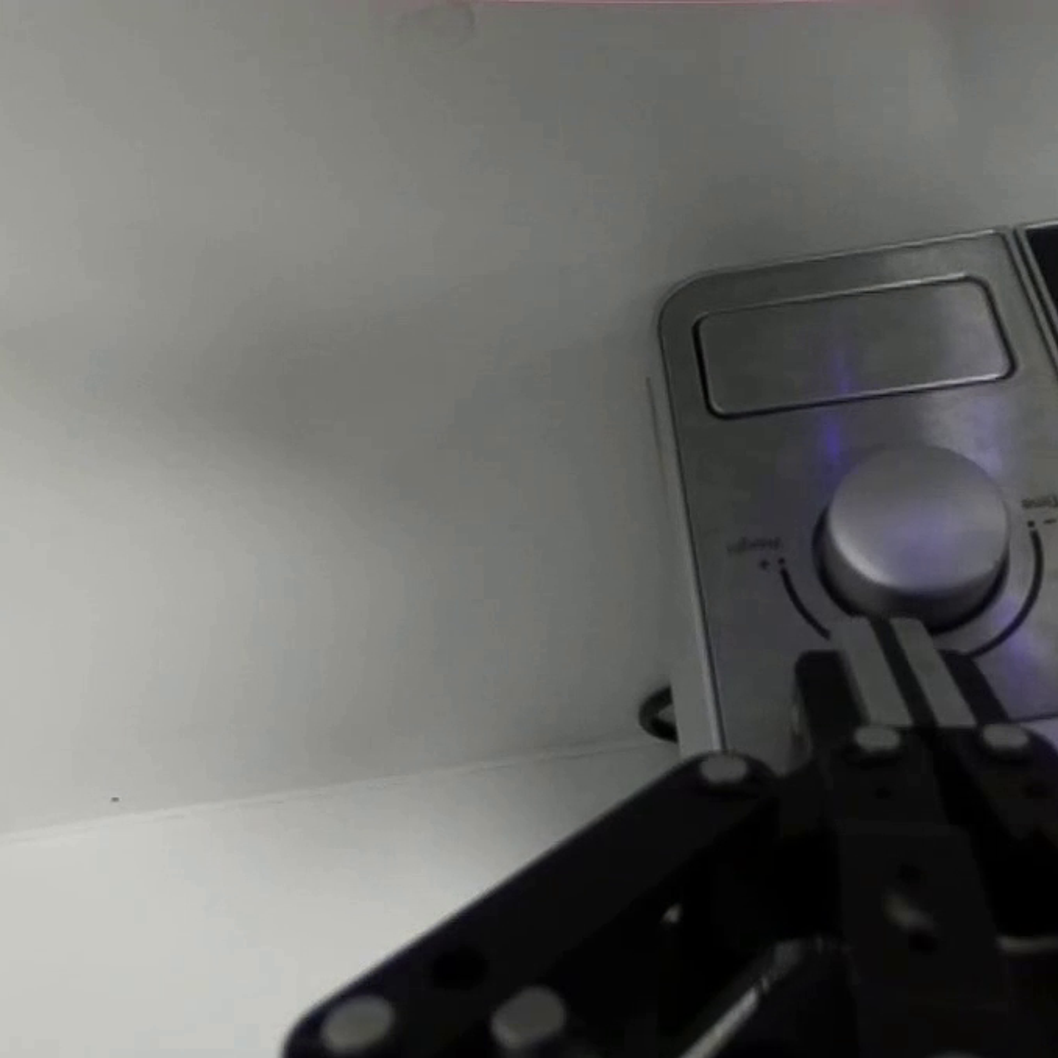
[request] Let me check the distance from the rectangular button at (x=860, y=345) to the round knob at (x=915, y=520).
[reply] approximately 5.0 centimetres
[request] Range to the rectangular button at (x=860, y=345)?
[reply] approximately 21.2 centimetres
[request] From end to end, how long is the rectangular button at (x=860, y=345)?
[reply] approximately 5.9 centimetres
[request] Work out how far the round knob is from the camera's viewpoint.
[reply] approximately 17.7 centimetres
